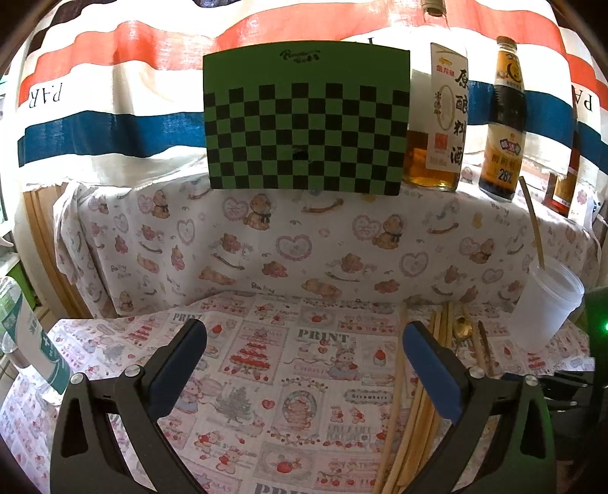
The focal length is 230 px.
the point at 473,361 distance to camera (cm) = 18.7
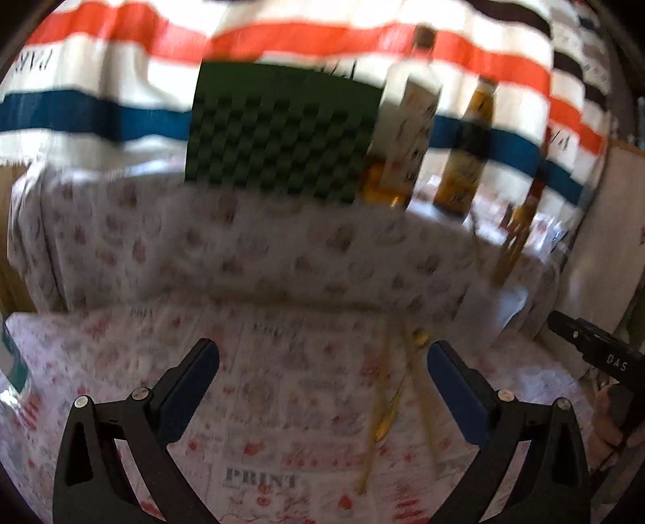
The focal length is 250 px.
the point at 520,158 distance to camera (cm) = 25.2
